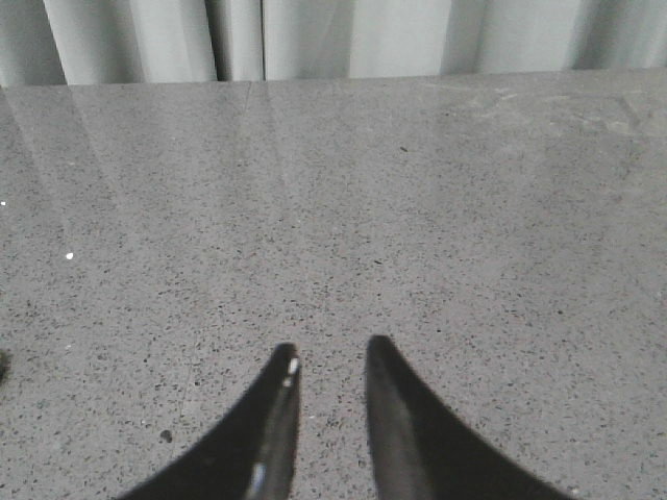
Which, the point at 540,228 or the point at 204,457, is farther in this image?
the point at 540,228

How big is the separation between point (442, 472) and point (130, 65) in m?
0.709

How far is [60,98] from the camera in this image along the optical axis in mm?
606

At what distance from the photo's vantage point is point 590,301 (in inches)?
13.56

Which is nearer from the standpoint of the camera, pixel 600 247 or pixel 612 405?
pixel 612 405

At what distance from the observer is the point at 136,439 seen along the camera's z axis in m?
0.271

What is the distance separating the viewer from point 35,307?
1.130 feet

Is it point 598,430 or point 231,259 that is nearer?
point 598,430

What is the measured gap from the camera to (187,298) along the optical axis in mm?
350

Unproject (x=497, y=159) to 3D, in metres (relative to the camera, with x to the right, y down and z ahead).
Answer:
(0.159, -0.074, 0.489)

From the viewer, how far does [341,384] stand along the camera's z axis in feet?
0.968

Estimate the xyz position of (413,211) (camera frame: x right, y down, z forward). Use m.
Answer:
(0.069, -0.022, 0.426)

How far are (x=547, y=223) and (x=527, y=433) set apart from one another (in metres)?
0.194

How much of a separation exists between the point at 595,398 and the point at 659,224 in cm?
19.3

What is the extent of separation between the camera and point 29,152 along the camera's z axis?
509mm

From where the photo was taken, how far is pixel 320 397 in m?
0.289

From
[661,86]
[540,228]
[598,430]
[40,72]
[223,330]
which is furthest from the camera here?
[40,72]

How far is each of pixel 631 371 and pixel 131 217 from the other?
371 millimetres

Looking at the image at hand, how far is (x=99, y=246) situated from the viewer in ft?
1.295

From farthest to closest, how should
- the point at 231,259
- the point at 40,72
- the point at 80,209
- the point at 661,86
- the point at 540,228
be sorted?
the point at 40,72
the point at 661,86
the point at 80,209
the point at 540,228
the point at 231,259

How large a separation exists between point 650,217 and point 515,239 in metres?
0.118

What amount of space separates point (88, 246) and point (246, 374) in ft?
0.593

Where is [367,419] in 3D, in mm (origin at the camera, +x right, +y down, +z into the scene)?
(8, 38, 107)
